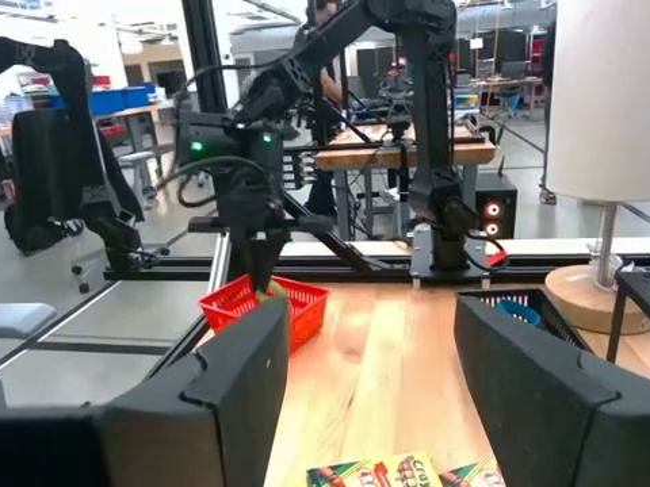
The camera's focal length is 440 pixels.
Q: How far off is the surface at (x=244, y=142) from whoever took this picture? (Unit: centimeters) Reply in plain English.
A: Along the camera's viewing axis, the surface at (x=244, y=142) is 52.5 centimetres out.
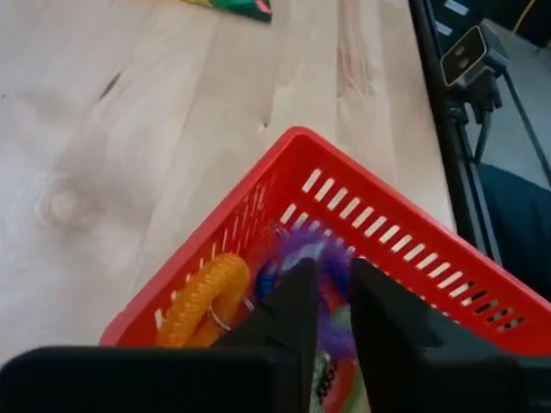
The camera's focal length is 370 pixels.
Q: How far off is the surface at (x=284, y=296) from whoever took this picture? (Unit: centimeters) Reply in plain English.
A: Along the camera's viewing axis, the surface at (x=284, y=296) is 7.8 centimetres out.
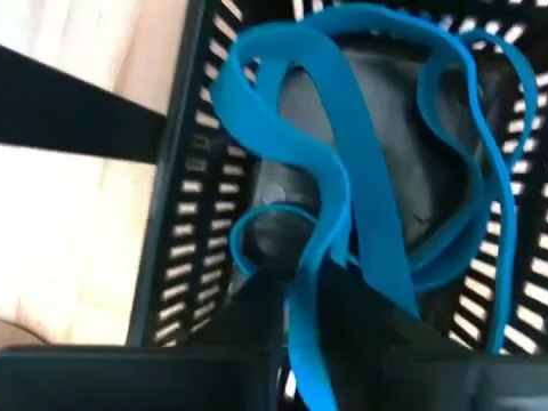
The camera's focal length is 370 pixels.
Q: How far off is the surface at (x=220, y=329) from whoever took this picture? (Unit: centimeters) Reply in plain English.
A: Along the camera's viewing axis, the surface at (x=220, y=329) is 6.3 centimetres out.
